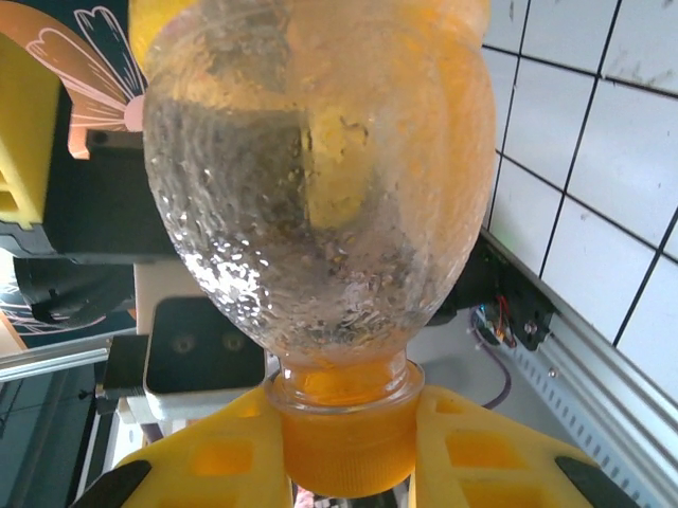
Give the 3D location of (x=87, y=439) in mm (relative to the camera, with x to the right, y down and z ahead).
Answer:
(-1913, 1381, 3154)

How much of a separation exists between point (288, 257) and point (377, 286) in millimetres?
16

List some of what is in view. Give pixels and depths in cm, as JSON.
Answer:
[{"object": "plastic bottle", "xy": [318, 180], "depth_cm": 6.5}]

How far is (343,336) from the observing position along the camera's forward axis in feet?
0.245

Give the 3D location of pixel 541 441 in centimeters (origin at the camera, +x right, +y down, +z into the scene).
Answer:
(3.2, 2.9, 6.5)

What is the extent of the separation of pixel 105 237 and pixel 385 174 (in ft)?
0.461

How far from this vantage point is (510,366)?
0.527 metres

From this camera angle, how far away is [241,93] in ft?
0.210

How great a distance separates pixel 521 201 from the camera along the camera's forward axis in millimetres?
440

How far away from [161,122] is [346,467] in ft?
0.227

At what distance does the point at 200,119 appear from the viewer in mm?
66

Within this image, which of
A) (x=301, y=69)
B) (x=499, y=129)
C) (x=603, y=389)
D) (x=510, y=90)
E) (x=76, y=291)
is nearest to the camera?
(x=301, y=69)

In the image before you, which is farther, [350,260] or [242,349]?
[242,349]

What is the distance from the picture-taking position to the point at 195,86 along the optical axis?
0.066m

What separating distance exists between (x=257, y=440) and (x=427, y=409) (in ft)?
0.104

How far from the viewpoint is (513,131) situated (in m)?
0.432

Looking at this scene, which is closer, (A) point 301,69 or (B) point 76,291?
(A) point 301,69

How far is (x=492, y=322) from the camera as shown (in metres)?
0.529
